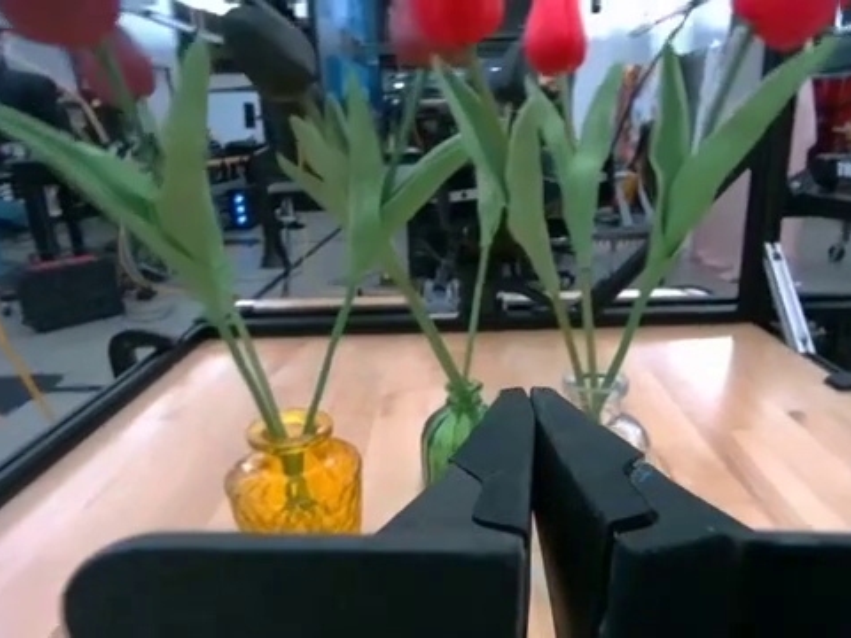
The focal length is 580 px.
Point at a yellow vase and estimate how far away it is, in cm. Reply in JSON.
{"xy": [296, 479], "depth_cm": 30.3}
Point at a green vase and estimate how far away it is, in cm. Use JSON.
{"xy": [458, 417], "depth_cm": 40.7}
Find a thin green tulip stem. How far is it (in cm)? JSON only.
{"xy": [745, 36], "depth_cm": 22.5}
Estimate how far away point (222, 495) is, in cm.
42.7
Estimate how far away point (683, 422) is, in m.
0.52
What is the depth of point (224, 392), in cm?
60.3
